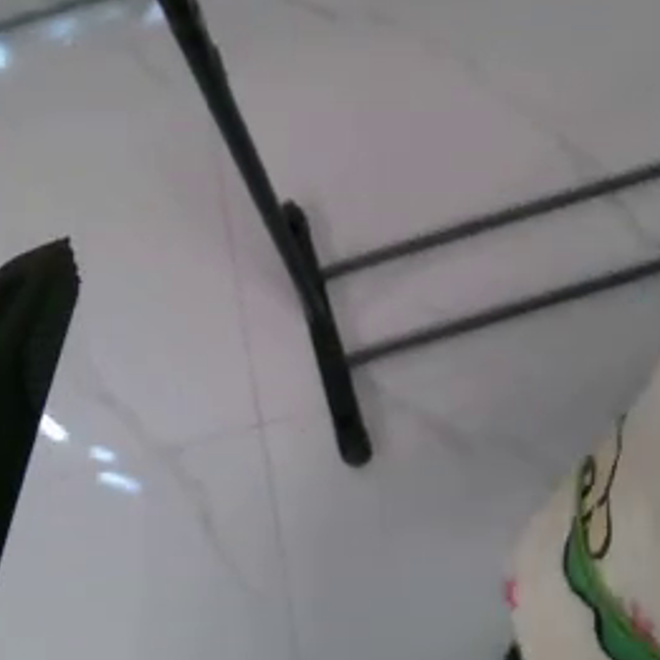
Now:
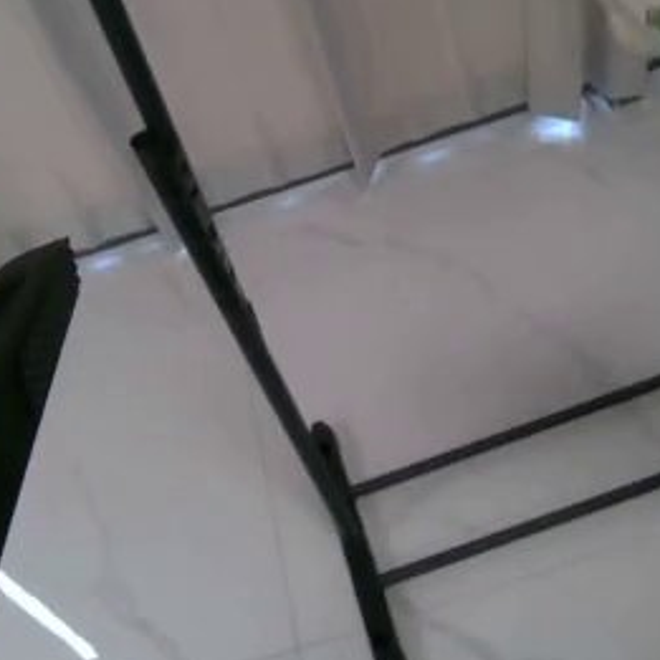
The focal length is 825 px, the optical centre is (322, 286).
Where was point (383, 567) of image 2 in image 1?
[349, 349]
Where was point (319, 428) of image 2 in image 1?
[290, 208]
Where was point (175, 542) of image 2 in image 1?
[138, 318]
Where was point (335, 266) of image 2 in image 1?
[313, 40]
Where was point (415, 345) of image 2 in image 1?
[395, 126]
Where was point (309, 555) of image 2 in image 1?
[275, 334]
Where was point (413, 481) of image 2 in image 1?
[385, 265]
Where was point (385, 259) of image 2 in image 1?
[368, 34]
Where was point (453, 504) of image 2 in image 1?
[425, 289]
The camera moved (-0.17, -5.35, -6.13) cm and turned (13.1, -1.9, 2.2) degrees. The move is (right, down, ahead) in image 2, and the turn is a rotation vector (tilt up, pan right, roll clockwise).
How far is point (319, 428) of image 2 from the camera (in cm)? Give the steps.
Same point in image 1: (290, 208)
Lens distortion: small
Without the rotation = (290, 208) rotated by (-13.1, 1.9, -2.2) degrees = (318, 398)
Disparity in y = 398 - 428 = -30 px
Pixels from centre = 398 - 286 = 112 px
Depth = (focal length * move down - pixels from centre * move ahead) / disparity = (825 * (-5.35) - 112 * (-6.13)) / (-30) = (-4413.75 - (-686.56)) / (-30) = -3727.19 / (-30) = 124.2 cm
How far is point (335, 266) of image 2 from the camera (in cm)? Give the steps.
Same point in image 1: (313, 40)
Lens distortion: small
Without the rotation = (313, 40) rotated by (-13.1, 1.9, -2.2) degrees = (335, 235)
Disparity in y = 235 - 266 = -31 px
Pixels from centre = 235 - 286 = -51 px
Depth = (focal length * move down - pixels from centre * move ahead) / disparity = (825 * (-5.35) - (-51) * (-6.13)) / (-31) = (-4413.75 - 312.63) / (-31) = -4726.38 / (-31) = 152.5 cm
